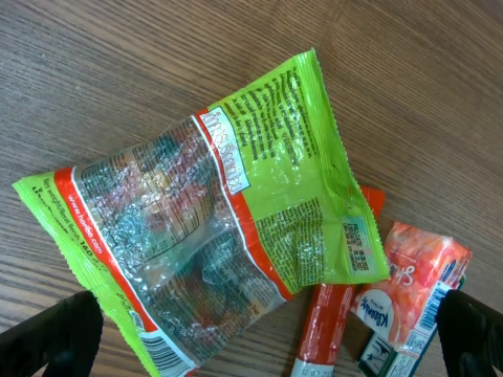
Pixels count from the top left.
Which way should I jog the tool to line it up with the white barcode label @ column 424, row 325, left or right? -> Hmm, right.
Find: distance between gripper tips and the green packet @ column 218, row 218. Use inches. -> Roughly 3.8 in.
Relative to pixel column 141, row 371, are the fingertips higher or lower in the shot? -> In the shot, the fingertips appear higher than pixel column 141, row 371.
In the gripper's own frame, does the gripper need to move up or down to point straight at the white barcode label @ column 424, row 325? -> Move down.
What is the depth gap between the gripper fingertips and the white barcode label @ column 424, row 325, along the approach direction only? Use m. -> Approx. 0.073 m.
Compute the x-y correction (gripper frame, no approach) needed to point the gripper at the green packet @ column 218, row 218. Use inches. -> It's 1.1 in left and 0.9 in down in the gripper's frame.
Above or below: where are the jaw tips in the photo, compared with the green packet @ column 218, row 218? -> The jaw tips appear below the green packet @ column 218, row 218 in the photo.
